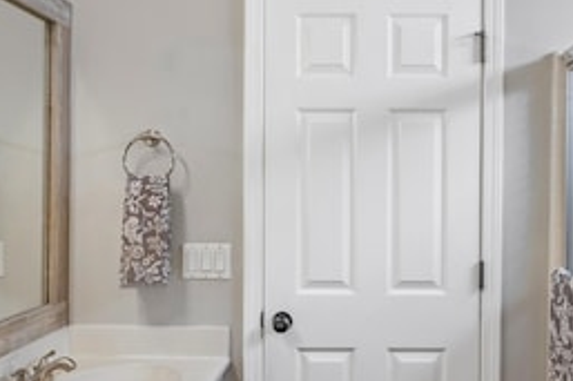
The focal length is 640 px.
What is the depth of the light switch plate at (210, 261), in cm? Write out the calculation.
Endpoints: (182, 261), (232, 261)
Actual span ≈ 17.0 cm
Span in the image = 232 - 182 = 50 px
Distance = focal length × actual span / span in the image = 640 × 17.0 / 50 = 217.6 cm
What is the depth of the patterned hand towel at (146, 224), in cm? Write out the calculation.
Endpoints: (146, 175), (146, 285)
Actual span ≈ 35.8 cm
Span in the image = 285 - 175 = 110 px
Distance = focal length × actual span / span in the image = 640 × 35.8 / 110 = 208.3 cm
